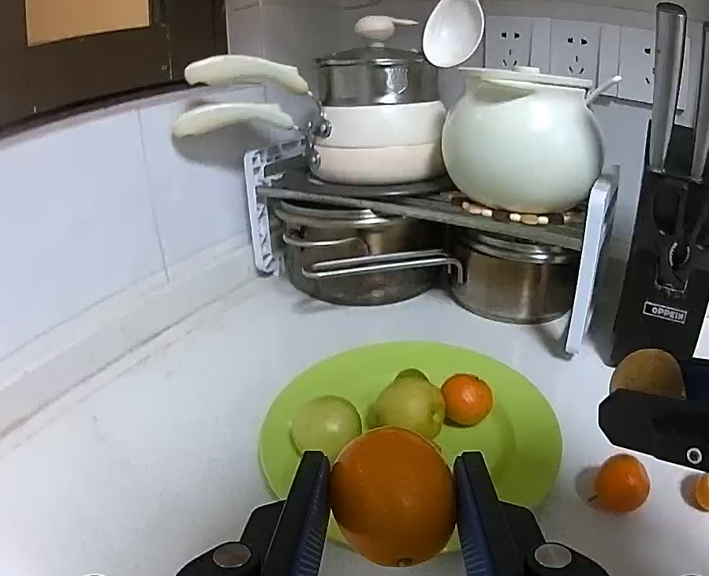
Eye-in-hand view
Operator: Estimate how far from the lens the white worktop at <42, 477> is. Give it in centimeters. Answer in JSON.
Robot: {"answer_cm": 32}
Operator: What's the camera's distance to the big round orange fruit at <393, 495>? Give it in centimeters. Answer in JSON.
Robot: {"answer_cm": 10}
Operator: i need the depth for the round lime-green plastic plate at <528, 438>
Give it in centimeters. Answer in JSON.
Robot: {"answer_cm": 33}
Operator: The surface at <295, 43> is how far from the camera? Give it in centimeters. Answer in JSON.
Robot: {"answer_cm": 57}
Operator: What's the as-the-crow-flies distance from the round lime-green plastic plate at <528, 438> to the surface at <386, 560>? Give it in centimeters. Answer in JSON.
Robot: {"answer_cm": 26}
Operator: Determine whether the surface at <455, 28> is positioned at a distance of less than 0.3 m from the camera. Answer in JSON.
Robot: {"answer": false}
